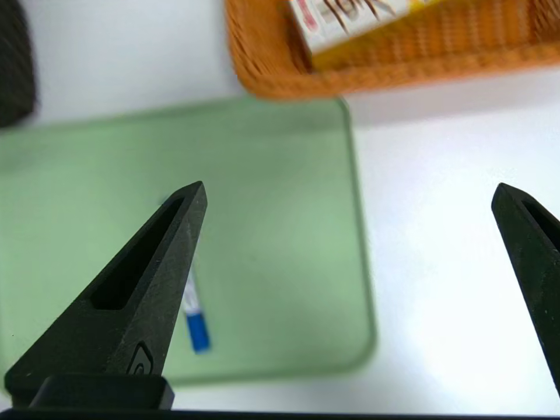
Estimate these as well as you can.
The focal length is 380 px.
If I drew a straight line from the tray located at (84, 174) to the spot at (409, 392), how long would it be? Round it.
38 centimetres
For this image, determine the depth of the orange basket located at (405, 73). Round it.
27 centimetres
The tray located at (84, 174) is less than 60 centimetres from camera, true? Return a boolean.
True
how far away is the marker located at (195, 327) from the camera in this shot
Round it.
36 centimetres
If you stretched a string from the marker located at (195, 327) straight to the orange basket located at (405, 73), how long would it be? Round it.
29 centimetres
